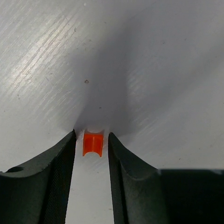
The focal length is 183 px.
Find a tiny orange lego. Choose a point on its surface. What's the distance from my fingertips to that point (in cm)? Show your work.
Where the fingertips would meet: at (90, 134), depth ≈ 14.9 cm
Tiny orange lego: at (93, 144), depth ≈ 15.2 cm
Ahead = object depth - fingertip depth = 15.2 - 14.9 = 0.3 cm
Right of the fingertips ≈ 0.2 cm
Down from the fingertips ≈ 0.8 cm
Distance = √(ahead² + right² + down²) = √(0.3² + 0.2² + 0.8²) = 0.9 cm
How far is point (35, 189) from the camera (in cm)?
6.1
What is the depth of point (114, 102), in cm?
13.9
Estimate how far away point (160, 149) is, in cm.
15.9
